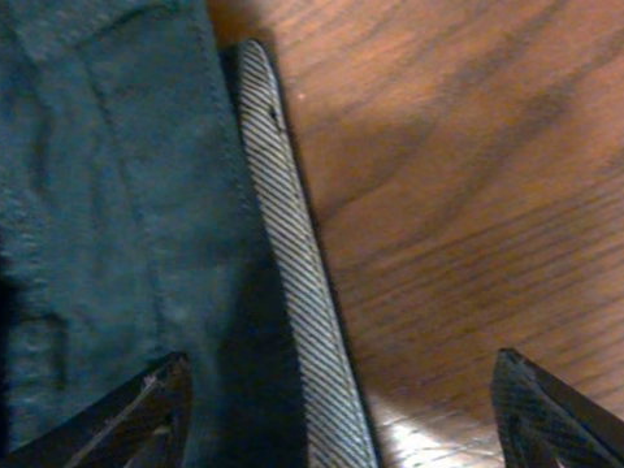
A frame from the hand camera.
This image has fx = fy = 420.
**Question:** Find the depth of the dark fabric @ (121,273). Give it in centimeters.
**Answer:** 12.3

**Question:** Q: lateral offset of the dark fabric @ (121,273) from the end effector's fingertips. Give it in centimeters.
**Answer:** left: 6.4

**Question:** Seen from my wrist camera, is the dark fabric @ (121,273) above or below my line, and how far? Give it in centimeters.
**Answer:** up: 0.9

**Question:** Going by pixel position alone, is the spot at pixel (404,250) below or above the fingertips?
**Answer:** above

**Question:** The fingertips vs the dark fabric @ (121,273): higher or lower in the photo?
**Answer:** lower

